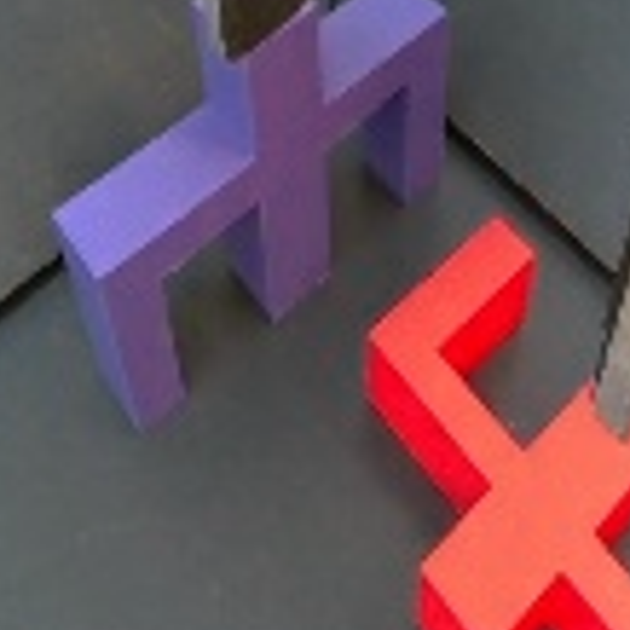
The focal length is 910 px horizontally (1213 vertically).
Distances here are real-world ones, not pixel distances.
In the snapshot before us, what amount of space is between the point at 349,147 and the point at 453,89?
0.166ft

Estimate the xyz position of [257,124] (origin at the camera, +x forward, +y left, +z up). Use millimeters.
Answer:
(306, 19, 48)

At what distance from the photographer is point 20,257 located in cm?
37.2

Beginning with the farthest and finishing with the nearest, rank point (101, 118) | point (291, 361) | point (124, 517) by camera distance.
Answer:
point (101, 118), point (291, 361), point (124, 517)

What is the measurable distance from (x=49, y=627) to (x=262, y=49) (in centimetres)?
16.2

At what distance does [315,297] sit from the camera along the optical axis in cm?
37.1

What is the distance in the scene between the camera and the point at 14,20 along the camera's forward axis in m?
0.368

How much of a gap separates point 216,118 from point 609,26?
0.162 m

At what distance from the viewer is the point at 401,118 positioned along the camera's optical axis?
36.9cm

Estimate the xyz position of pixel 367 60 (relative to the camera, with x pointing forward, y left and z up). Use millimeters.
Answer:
(337, -20, 70)

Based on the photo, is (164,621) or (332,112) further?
(332,112)

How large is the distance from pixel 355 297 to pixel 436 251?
0.039 metres

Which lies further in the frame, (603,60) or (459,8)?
(459,8)

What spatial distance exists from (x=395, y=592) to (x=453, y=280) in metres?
0.088

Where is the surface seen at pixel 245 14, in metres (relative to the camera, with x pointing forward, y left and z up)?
(0.164, 0.012, 0.040)

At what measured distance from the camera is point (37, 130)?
0.374 meters

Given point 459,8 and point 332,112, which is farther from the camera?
point 459,8

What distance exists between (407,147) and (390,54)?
43mm

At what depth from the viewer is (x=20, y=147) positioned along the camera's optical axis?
1.217 feet

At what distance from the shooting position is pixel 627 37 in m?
0.357

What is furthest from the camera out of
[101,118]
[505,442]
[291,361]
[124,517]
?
[101,118]

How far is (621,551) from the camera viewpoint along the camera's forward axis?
1.016ft

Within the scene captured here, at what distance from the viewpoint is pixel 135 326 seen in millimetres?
313
